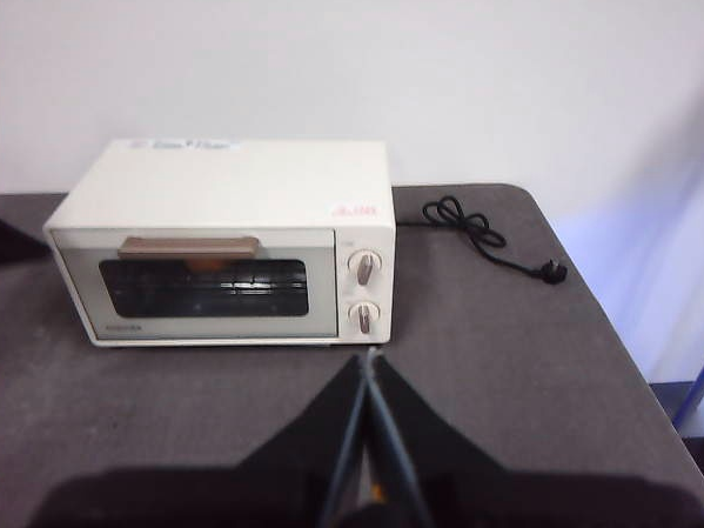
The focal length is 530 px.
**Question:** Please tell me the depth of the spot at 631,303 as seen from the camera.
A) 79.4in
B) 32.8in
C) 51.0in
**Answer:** C) 51.0in

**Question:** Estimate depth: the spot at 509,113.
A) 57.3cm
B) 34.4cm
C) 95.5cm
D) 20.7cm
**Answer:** C) 95.5cm

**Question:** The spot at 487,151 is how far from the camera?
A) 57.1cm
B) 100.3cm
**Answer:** B) 100.3cm

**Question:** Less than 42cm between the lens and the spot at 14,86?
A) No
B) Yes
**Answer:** A) No

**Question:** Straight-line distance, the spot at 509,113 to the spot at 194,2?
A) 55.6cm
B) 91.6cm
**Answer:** A) 55.6cm

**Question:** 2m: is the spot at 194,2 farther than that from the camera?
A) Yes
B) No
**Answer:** B) No

